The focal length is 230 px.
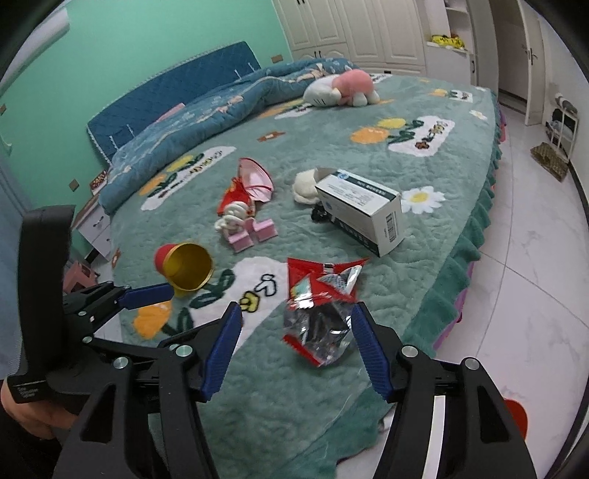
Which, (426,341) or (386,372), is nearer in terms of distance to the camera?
(386,372)

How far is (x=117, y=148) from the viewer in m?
1.332

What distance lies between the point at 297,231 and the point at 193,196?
318mm

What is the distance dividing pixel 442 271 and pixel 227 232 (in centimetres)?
28.0

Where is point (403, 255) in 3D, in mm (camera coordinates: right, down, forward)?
(118, 6, 224)

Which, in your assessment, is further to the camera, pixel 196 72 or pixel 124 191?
pixel 196 72

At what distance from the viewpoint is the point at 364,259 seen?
23.4cm

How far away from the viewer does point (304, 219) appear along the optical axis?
329 mm

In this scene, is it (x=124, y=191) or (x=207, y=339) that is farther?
(x=124, y=191)

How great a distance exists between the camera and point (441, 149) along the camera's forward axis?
34.4 centimetres

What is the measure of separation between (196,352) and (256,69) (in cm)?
262.2

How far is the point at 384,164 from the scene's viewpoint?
350 mm

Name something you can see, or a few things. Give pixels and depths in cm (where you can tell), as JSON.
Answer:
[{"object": "white carton", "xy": [361, 213], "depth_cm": 21.0}, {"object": "red paper packet", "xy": [235, 197]}, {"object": "blue quilt", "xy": [221, 107], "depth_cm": 85.2}]

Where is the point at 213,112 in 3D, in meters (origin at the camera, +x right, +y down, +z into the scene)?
(-0.361, -0.616, 0.838)

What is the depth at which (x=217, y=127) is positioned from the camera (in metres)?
0.812

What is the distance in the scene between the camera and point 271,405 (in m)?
0.163

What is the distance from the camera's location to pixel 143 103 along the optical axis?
1.312 meters

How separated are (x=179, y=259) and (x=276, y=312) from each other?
155 mm
